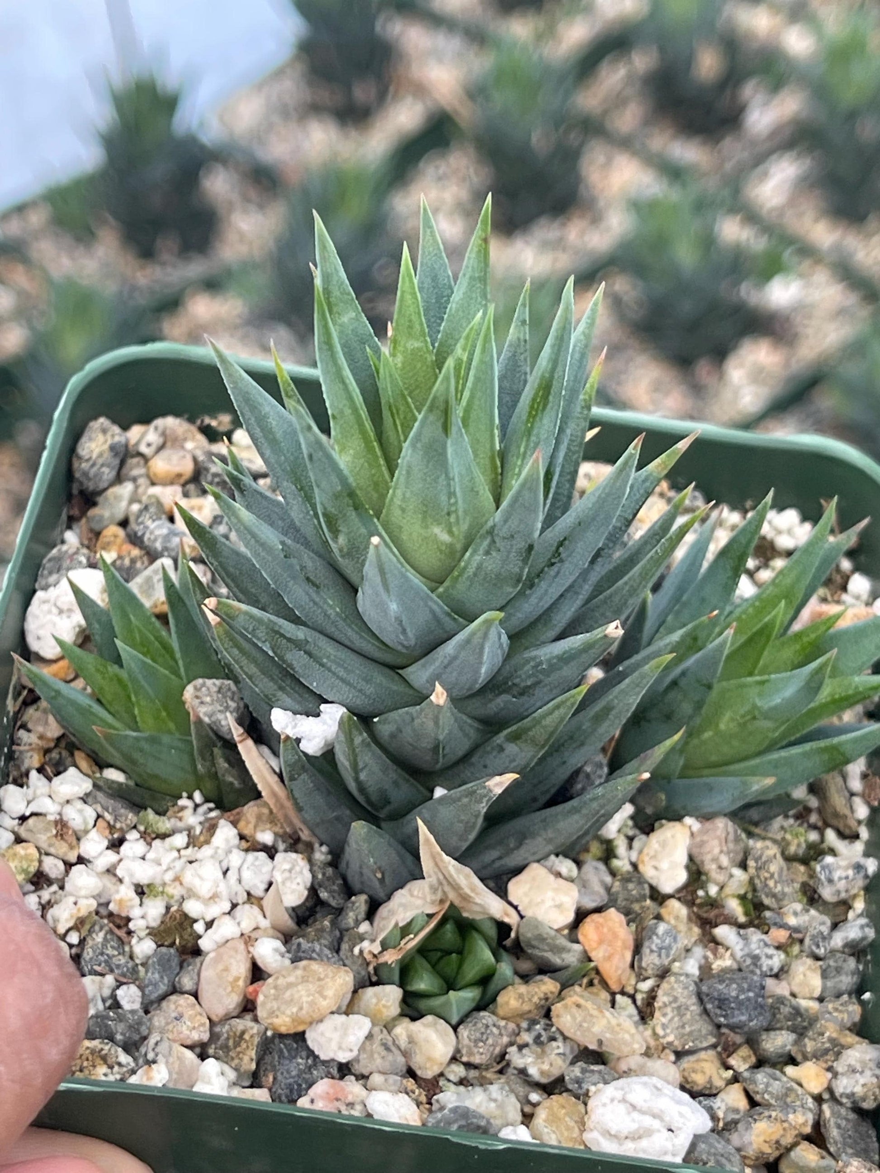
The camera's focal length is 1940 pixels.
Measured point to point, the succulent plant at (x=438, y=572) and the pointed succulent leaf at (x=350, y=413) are 1.8 cm apart.
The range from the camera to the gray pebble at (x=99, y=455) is 25.0 cm.
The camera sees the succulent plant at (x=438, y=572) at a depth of 18.7 cm.
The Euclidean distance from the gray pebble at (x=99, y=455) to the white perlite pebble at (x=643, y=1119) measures 10.9 cm.
